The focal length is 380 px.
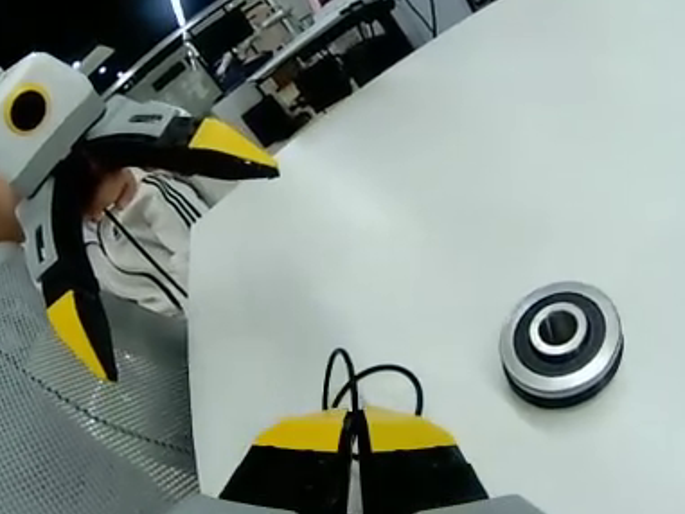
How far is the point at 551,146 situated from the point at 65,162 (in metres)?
0.292

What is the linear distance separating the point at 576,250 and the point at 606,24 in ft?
1.001

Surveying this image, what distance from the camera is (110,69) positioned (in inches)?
157.57

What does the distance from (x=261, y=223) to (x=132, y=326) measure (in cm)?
15.7

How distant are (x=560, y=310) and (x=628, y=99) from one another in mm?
177

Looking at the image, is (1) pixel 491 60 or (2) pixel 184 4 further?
(2) pixel 184 4

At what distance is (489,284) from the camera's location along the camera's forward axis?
16.0 cm

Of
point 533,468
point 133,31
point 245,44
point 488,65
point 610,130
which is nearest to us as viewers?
point 533,468

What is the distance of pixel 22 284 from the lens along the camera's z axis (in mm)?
217

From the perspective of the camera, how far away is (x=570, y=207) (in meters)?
0.159

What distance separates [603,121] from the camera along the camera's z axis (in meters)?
0.181

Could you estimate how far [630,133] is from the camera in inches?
6.34

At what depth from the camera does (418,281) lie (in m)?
0.189

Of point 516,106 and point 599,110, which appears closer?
point 599,110

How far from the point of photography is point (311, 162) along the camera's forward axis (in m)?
0.412

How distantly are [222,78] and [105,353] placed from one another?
12.838 feet

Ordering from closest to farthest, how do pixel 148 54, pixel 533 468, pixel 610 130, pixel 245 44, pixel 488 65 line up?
pixel 533 468, pixel 610 130, pixel 488 65, pixel 245 44, pixel 148 54

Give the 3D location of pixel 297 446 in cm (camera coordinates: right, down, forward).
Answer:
(-1.0, 4.5, 8.2)

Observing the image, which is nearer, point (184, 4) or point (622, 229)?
point (622, 229)

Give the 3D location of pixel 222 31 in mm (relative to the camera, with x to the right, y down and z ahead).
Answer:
(-1102, -2030, 2890)

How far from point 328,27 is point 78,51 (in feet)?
14.918

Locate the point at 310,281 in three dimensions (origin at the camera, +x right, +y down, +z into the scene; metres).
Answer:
(-0.021, 0.016, 0.245)

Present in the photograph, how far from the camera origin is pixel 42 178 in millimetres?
168
